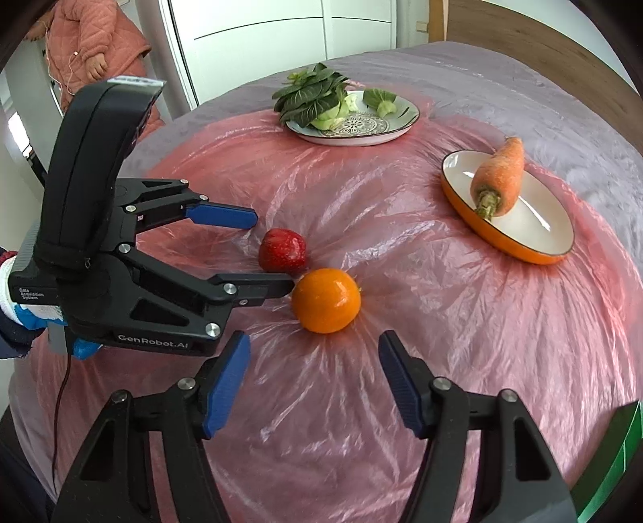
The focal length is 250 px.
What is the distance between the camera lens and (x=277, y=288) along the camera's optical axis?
0.152 meters

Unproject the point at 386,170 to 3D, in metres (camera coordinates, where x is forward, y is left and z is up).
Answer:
(0.228, -0.074, 0.100)

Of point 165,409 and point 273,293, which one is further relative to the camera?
point 273,293

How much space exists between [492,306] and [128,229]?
9.07 inches

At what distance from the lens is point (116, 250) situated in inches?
3.77

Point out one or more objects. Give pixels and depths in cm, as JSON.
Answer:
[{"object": "orange", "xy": [326, 299], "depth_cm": 14.0}]

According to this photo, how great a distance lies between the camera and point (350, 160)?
0.239 m

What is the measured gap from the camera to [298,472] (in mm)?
101

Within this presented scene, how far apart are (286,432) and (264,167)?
234mm

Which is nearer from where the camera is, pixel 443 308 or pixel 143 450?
pixel 143 450

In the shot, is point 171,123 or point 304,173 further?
point 171,123

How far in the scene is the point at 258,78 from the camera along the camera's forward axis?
0.806 metres

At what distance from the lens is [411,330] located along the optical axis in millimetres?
138

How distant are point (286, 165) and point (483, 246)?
0.203 meters

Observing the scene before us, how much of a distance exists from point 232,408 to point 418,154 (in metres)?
0.307

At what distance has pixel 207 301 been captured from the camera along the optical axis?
111 millimetres

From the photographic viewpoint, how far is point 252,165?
0.807 ft

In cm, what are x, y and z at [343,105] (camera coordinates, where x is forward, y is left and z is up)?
(28.8, -4.1, 22.8)
